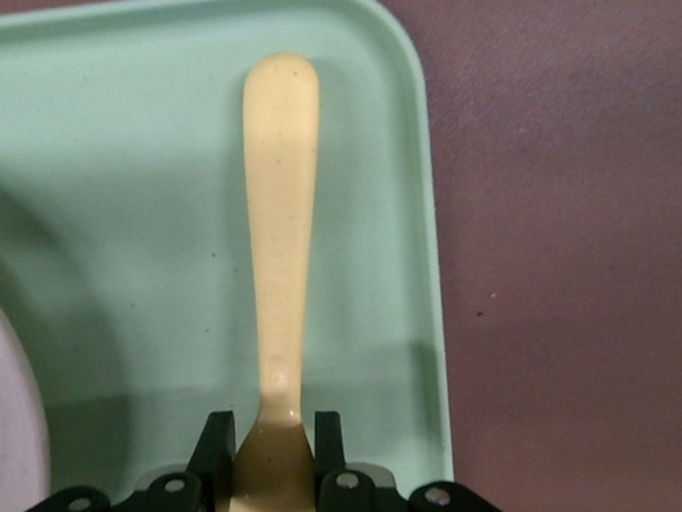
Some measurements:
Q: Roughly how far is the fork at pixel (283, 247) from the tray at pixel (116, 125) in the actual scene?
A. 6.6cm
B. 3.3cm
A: A
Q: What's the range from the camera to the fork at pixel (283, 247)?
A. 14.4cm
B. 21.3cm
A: A
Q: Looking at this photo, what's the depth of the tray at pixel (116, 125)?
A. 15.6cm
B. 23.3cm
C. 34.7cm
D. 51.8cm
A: A
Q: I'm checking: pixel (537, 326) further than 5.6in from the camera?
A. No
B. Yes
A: B
